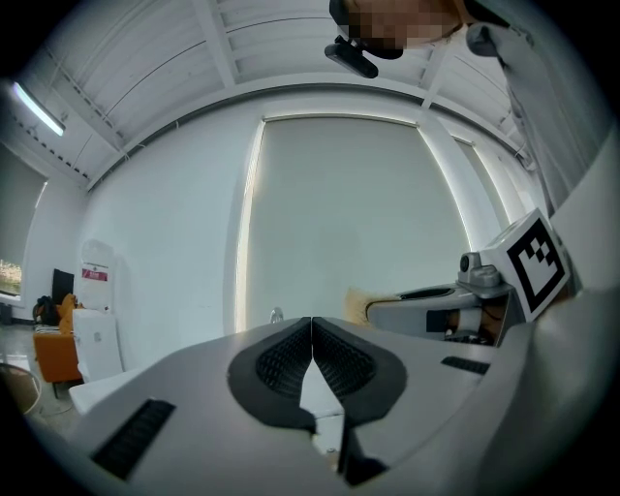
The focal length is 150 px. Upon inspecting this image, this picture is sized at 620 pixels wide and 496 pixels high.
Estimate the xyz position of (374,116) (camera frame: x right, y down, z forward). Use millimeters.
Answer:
(617, -1269, 1066)

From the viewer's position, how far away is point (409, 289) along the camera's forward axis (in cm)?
67.5

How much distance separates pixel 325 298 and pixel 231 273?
18.02 inches

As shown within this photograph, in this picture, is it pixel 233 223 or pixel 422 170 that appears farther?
pixel 422 170

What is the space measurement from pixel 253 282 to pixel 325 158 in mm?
928

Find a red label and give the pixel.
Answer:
(93, 276)

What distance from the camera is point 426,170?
92.3 centimetres

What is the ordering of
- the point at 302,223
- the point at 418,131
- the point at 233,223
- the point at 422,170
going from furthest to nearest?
1. the point at 418,131
2. the point at 422,170
3. the point at 302,223
4. the point at 233,223

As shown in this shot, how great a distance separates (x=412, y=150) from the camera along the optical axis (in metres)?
0.991

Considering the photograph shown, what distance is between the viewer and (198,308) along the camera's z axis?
20.52 inches

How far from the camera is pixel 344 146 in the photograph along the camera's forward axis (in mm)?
976

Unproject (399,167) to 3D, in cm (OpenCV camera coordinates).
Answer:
(67.0, -60.7, 92.1)

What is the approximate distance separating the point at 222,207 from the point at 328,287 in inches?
26.09

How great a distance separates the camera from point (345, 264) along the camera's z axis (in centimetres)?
71.8

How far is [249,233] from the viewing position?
77.4 cm

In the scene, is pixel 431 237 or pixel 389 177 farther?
pixel 389 177

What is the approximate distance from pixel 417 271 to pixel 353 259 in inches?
15.07

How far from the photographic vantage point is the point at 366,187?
2.816 ft
